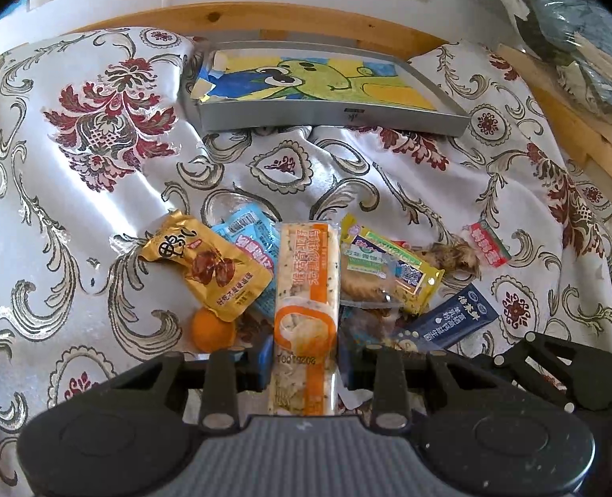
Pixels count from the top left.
Query: Let me know how far beyond the gold packet located at x=208, y=266 the grey tray located at x=326, y=118 sits along the viewing direction. Report lengths in metres. No need to be exact.
Result: Roughly 0.09 m.
Query: Please report the distance between the lens and the floral cloth located at x=104, y=186. Report lengths in metres. No need to be exact.
Result: Roughly 0.22 m.
Query: How far is the spot at pixel x=428, y=96 from where the picture was taken? Report lengths in metres. No need to be exact.
Result: Roughly 0.41 m.
Query: How far off is the navy sachet located at x=450, y=319 from whoever took this picture? Report lengths in metres. No need to be exact.
Result: Roughly 0.22 m.
Query: When you look at this photo, can you tell me which of the two, the spot at pixel x=325, y=421 or the yellow packet located at x=416, y=279, is positioned farther away from the camera that took it?
Result: The yellow packet located at x=416, y=279.
Query: For this image, determine the depth of the spot at pixel x=505, y=170. Report lengths in metres. No need to be exact.
Result: Roughly 0.34 m.
